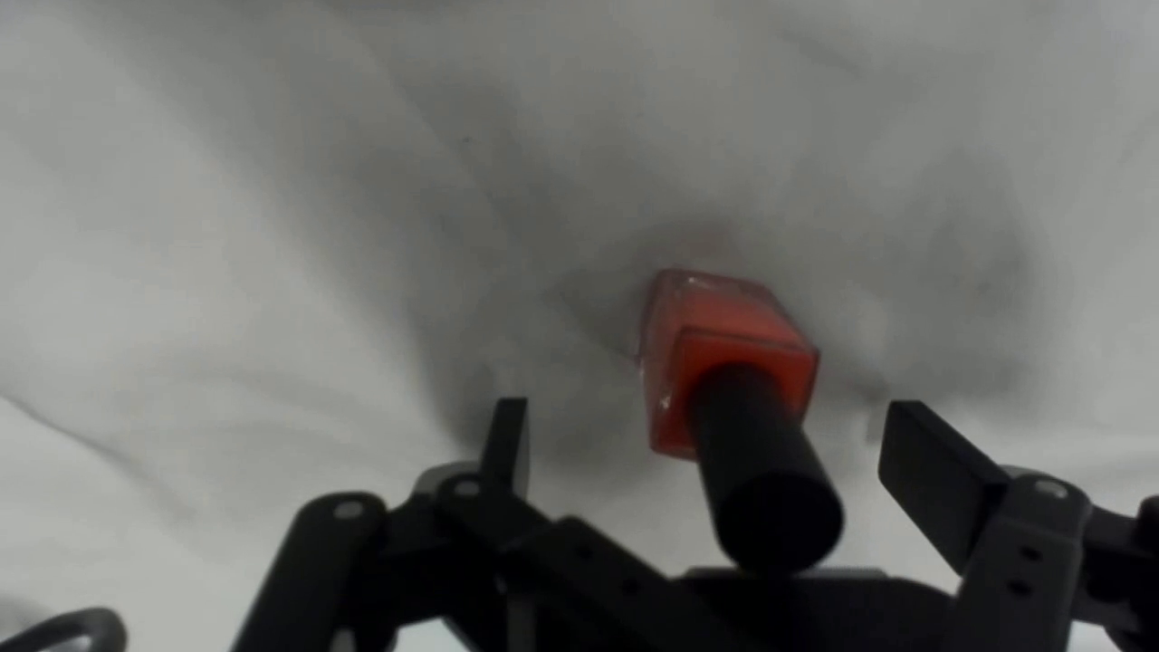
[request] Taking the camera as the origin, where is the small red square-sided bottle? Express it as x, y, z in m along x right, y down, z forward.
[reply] 0.026, -0.001, 0.124
